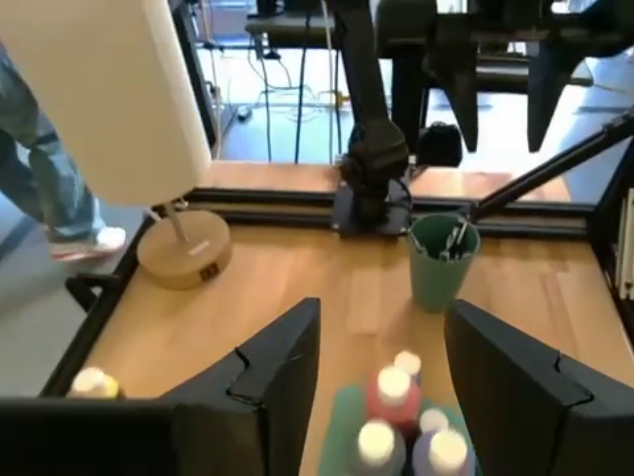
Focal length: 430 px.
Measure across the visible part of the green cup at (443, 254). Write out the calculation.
True size ≈ 13.0 cm
Opposite edges: (443, 214), (443, 310)
Apparent size = 310 - 214 = 96 px
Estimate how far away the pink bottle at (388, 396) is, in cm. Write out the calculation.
True size ≈ 4.9 cm
Opposite edges: (368, 385), (418, 412)
Apparent size = sqrt((418 - 368)^2 + (412 - 385)^2) = 57 px
Distance = focal length * true size / apparent size = 430 * 4.9 / 57 = 37.0 cm
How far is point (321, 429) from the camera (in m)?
0.491
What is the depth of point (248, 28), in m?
0.998
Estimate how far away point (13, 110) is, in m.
1.258
